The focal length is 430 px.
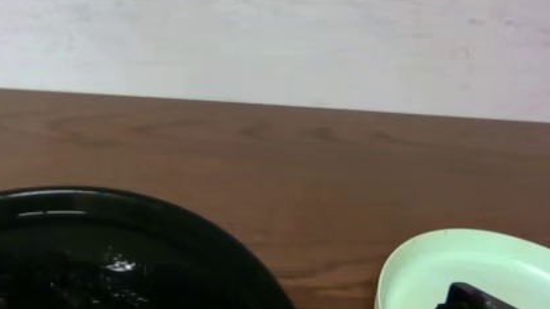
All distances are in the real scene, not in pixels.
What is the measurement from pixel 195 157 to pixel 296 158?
0.373ft

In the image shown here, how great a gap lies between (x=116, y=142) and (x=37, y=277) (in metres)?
0.22

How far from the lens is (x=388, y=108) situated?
63.7cm

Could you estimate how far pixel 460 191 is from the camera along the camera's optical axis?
47.0 cm

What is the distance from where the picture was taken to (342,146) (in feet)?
1.74

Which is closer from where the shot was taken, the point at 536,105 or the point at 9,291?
the point at 9,291

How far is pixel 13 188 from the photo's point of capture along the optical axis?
38.0cm

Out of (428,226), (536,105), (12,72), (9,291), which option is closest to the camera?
(9,291)

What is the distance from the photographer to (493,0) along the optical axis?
0.58 m

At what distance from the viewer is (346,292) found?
0.32 meters

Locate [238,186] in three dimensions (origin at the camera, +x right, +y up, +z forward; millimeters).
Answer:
(-38, -32, 432)

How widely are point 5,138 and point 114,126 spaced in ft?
0.41

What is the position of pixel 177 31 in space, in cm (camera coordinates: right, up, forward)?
(-12.9, 16.2, 55.9)

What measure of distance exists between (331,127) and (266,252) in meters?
0.26

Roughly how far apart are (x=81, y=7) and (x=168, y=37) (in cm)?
11.7

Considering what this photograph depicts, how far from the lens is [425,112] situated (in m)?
0.64

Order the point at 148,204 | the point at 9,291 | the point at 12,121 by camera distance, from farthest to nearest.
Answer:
the point at 12,121 > the point at 148,204 > the point at 9,291

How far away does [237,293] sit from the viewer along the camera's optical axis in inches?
11.83

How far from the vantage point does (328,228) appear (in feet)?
1.28

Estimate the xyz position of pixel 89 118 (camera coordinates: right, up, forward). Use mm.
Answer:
(-235, 46, 522)

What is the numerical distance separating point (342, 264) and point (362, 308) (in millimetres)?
45

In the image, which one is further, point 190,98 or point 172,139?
point 190,98

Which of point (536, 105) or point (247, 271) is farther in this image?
point (536, 105)
